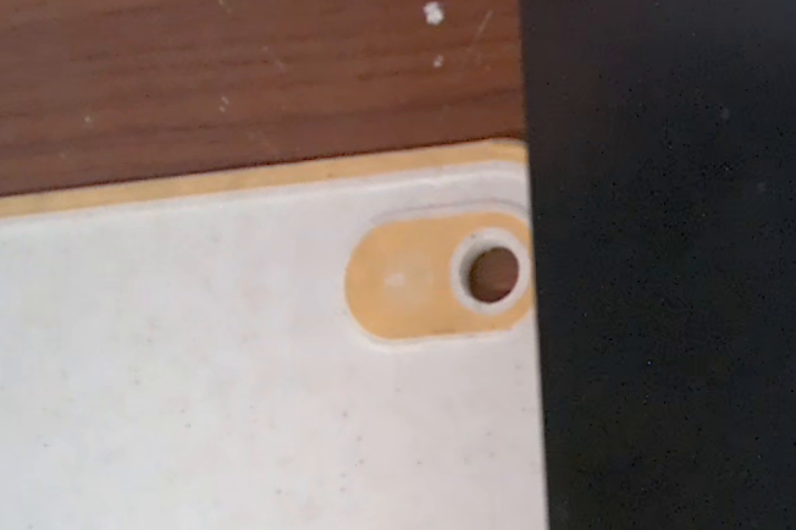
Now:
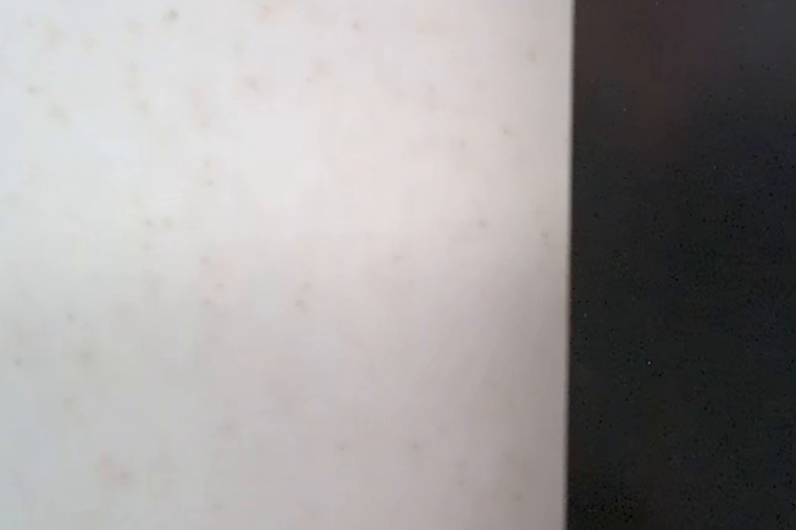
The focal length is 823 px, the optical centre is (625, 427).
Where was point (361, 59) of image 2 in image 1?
out of view
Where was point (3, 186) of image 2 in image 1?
out of view
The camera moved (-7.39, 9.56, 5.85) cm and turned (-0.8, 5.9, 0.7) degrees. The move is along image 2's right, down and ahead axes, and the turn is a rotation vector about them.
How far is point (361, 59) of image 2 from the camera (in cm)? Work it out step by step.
Match in image 1: out of view, so can't triangulate
Estimated depth ≈ 11.2 cm
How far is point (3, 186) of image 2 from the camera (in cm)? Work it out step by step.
Match in image 1: out of view, so can't triangulate
Estimated depth ≈ 11.1 cm
